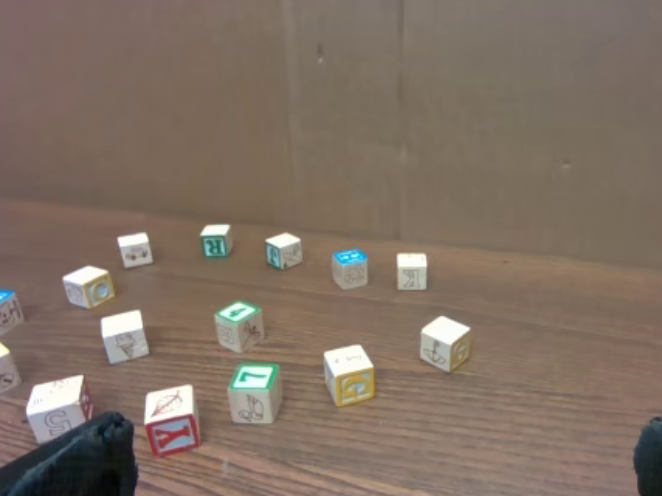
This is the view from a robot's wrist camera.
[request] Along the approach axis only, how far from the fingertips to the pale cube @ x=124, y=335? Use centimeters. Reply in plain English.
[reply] Measured along the approach axis, the fingertips are short of the pale cube @ x=124, y=335 by 27.2 cm.
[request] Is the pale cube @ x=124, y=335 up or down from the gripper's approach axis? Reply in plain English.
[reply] For pointing at the pale cube @ x=124, y=335, the required vertical shift in gripper coordinates is down.
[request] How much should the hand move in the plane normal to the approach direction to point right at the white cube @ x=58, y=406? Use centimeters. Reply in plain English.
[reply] In the gripper's frame, pointing the fingers straight at the white cube @ x=58, y=406 calls for a shift of 22.4 cm left and 15.5 cm down.
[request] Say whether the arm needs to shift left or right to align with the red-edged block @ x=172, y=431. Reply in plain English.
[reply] In the photo, the red-edged block @ x=172, y=431 is found to the left of the gripper.
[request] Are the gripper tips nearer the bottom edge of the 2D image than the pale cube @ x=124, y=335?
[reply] Yes.
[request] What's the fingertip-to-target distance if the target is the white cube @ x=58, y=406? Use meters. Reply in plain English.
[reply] Measured from the fingertips, the white cube @ x=58, y=406 is 0.328 m away.
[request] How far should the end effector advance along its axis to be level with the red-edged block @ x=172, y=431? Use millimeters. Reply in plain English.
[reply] The axial distance from the jaws to the red-edged block @ x=172, y=431 is 172 mm.
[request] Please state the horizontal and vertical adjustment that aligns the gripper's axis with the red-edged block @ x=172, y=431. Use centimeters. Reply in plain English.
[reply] The sideways and vertical offset from the gripper's axis to the red-edged block @ x=172, y=431 is 14.5 cm left and 16.4 cm down.
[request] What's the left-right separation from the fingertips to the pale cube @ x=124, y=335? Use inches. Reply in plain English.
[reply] To be in line with the pale cube @ x=124, y=335, the fingertips should slide 8.8 in left.
